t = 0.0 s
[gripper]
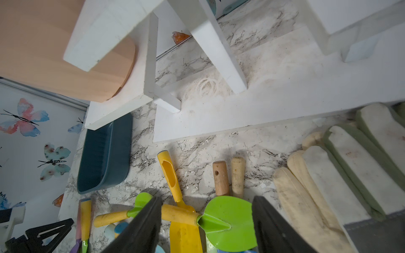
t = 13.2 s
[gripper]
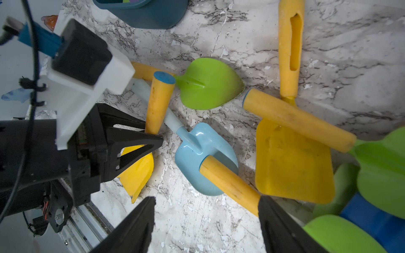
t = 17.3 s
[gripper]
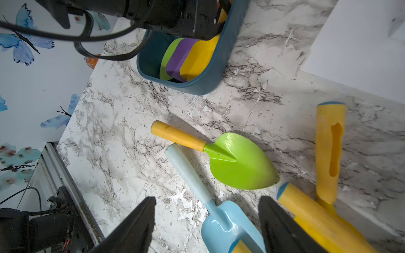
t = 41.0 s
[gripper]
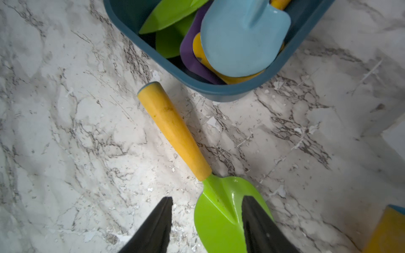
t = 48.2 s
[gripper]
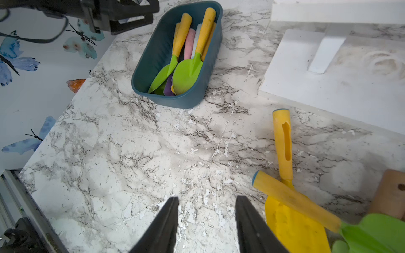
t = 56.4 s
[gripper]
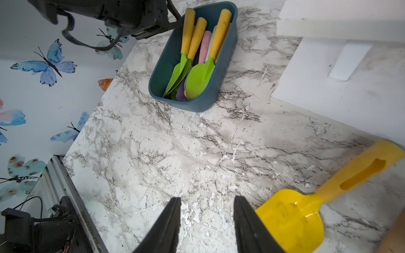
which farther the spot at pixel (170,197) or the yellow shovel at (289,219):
spot at pixel (170,197)
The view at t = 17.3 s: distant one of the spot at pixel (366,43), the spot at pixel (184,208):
spot at pixel (184,208)
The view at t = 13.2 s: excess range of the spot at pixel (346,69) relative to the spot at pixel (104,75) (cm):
4.9
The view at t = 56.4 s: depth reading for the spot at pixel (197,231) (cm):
24.9
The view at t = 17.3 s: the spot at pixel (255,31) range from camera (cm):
24.5
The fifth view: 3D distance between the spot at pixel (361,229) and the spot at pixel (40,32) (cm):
79.2
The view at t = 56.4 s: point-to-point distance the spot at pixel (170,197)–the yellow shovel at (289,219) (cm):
21.0
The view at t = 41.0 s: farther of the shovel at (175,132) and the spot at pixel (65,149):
spot at pixel (65,149)
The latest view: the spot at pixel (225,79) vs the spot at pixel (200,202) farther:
spot at pixel (225,79)
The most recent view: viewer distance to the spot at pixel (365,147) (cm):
19.8
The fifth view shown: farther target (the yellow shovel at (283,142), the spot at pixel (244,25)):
spot at pixel (244,25)
